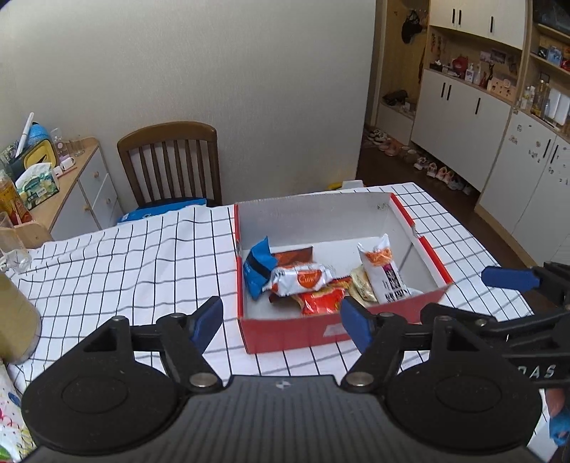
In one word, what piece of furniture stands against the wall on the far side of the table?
Chair
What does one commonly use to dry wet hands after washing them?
A towel.
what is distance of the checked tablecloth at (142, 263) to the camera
0.450 m
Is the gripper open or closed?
It is open.
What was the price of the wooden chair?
The price of the chair cannot be determined from the photo.
